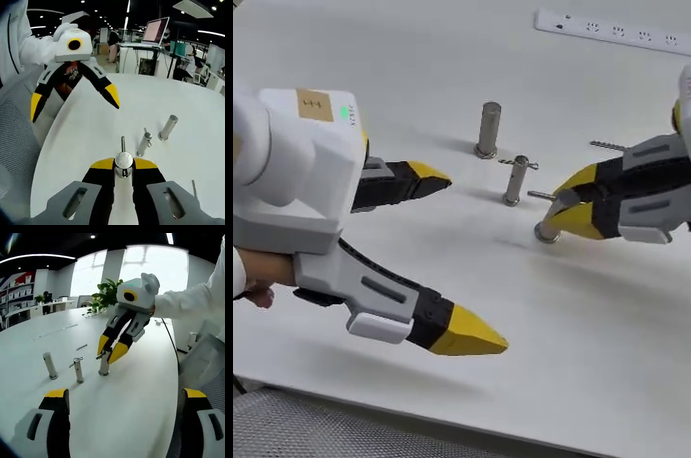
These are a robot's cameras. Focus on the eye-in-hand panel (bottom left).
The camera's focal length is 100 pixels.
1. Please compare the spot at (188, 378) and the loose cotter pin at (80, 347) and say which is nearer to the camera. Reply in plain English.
Out of the spot at (188, 378) and the loose cotter pin at (80, 347), closest to the camera is the spot at (188, 378).
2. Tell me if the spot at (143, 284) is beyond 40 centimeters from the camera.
nope
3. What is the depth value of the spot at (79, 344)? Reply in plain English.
Looking through the camera, the spot at (79, 344) is about 37.1 centimeters away.
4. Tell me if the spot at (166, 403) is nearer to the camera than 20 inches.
yep
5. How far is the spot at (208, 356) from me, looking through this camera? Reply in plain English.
In this image, the depth of the spot at (208, 356) is roughly 18.6 centimeters.
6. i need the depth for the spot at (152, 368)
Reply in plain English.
Measured from the camera, the spot at (152, 368) is 28.0 centimeters away.
